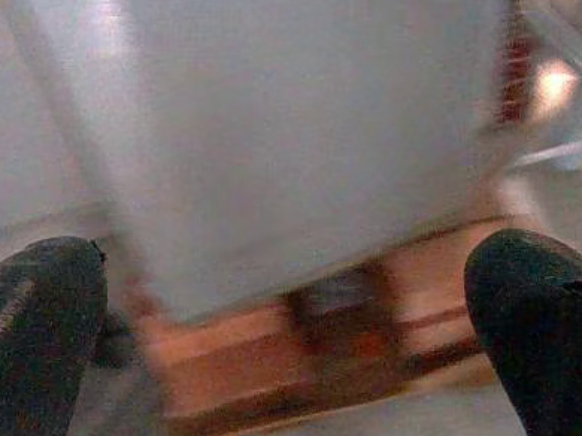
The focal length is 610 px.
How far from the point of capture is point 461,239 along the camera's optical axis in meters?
0.88

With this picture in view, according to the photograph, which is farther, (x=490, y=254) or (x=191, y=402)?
(x=191, y=402)

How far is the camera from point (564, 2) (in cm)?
84.3

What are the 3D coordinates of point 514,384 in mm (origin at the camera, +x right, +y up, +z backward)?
(32, -24, -89)

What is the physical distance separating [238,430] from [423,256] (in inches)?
14.27

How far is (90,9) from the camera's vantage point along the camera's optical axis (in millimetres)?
523

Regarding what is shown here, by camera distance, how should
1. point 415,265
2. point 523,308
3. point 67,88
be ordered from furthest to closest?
1. point 415,265
2. point 67,88
3. point 523,308

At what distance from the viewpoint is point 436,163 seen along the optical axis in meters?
0.84

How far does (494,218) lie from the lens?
892 millimetres

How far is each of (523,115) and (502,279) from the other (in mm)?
887

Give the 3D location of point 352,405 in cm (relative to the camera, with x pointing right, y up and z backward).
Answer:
(8.9, -27.2, -87.8)

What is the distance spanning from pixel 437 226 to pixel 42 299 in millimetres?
852

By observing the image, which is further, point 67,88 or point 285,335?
point 285,335

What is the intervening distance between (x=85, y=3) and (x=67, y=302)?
0.50 meters

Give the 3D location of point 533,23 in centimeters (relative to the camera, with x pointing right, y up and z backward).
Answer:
(33.9, 27.3, -87.5)

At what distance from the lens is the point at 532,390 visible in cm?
8.4

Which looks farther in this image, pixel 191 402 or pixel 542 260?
pixel 191 402

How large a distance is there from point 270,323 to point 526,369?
2.809ft

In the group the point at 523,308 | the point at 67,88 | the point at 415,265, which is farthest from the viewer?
the point at 415,265

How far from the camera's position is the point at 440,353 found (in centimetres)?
87.8

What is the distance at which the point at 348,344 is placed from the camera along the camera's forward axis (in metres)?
0.97

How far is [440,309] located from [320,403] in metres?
0.23

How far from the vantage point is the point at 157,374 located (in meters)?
0.90
